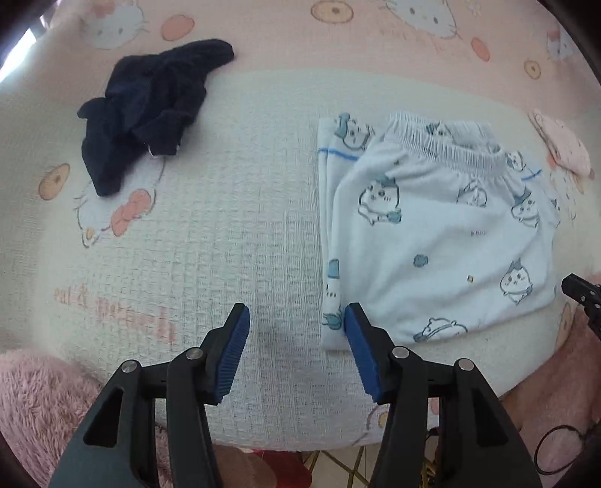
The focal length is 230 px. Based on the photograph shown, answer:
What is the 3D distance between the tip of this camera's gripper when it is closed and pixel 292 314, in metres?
0.020

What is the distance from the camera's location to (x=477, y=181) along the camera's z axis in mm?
155

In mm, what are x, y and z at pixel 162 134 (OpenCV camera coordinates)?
(-117, -102, 159)

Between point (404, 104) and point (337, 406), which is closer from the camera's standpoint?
point (337, 406)

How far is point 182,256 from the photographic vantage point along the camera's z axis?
0.526 feet

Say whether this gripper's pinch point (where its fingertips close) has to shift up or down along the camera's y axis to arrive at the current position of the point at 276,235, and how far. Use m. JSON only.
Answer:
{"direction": "up", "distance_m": 0.046}

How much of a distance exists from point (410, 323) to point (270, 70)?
0.953 feet

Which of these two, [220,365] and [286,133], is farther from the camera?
[286,133]

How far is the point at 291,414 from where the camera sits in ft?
0.433

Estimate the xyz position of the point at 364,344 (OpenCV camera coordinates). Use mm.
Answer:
(28, 38, 86)

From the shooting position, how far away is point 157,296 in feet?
0.503

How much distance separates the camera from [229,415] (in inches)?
5.18

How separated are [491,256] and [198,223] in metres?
0.237

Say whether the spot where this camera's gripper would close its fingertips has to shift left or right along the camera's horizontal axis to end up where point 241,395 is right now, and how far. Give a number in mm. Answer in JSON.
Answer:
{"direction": "left", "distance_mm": 38}

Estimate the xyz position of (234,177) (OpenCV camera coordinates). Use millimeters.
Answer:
(-49, -59, 174)

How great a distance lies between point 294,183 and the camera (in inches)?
6.76

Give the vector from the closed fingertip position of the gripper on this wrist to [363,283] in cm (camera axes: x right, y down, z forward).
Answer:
(4.2, -1.4, 1.0)

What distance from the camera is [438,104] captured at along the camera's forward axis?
192mm

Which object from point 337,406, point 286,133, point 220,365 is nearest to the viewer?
point 220,365

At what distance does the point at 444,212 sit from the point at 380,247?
0.207 feet

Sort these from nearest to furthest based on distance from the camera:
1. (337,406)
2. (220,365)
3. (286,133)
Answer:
(220,365)
(337,406)
(286,133)

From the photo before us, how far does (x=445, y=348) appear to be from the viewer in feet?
0.447

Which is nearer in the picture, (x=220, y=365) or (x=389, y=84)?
(x=220, y=365)

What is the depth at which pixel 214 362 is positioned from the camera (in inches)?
2.88

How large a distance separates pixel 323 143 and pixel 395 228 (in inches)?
3.41

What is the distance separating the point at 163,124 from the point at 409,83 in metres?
0.275

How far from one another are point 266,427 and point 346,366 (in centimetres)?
7.3
